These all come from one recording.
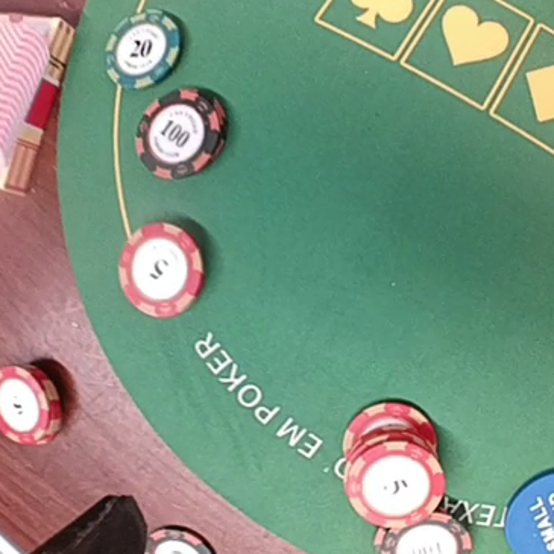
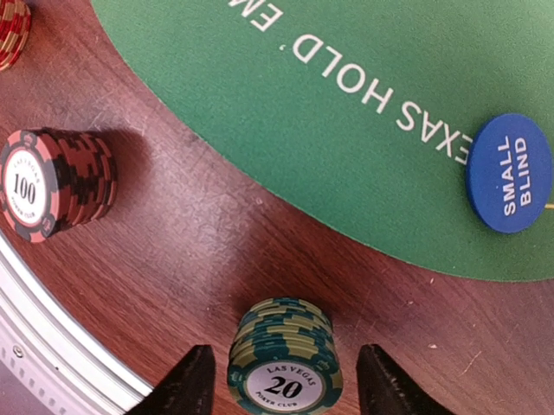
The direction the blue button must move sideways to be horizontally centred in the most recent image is left.
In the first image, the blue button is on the right.
